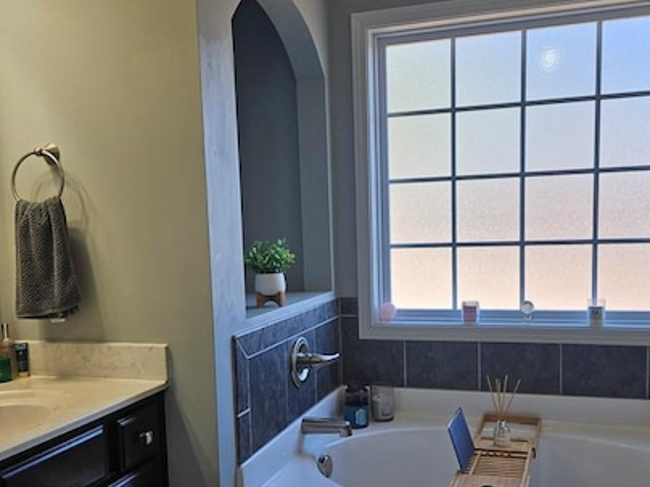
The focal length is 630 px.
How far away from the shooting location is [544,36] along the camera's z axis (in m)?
2.58

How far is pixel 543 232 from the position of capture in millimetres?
2587

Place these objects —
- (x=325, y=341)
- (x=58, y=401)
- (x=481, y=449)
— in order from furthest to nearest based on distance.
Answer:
(x=325, y=341), (x=481, y=449), (x=58, y=401)

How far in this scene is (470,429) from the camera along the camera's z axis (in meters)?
2.47

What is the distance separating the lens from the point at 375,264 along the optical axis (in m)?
2.76

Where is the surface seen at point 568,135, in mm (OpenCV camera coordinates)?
(983, -430, 2552)

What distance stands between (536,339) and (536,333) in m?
0.03

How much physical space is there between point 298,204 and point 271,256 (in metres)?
0.50

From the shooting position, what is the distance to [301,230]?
9.17ft

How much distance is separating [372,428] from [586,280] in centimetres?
106

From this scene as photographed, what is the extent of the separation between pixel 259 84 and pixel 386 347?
129 centimetres

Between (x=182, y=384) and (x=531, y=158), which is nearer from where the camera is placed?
(x=182, y=384)

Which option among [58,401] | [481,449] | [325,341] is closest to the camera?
[58,401]

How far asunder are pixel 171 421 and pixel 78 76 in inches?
42.5

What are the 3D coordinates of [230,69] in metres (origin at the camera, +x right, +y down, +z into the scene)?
(-0.29, -0.53, 1.99)

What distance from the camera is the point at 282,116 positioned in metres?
2.82

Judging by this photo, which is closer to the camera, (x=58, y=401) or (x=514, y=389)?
(x=58, y=401)

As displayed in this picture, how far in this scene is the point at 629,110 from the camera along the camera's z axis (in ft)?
8.09

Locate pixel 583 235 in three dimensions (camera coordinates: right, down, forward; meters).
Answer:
(1.05, -0.03, 2.53)

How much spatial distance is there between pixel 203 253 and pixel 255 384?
18.8 inches

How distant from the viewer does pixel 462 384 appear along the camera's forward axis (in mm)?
2617

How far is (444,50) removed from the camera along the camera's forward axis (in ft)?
8.91

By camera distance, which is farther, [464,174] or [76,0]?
[464,174]
